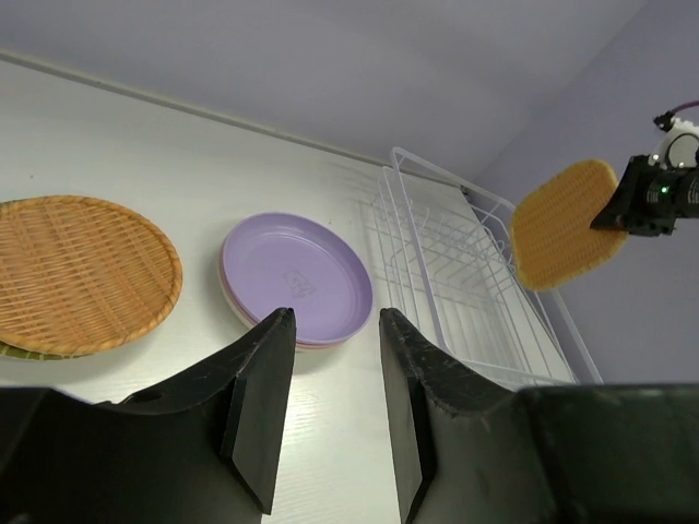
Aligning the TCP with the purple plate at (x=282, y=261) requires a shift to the left.
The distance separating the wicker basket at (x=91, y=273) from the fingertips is 35.6 centimetres.
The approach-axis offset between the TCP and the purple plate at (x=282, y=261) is 26.9 centimetres.
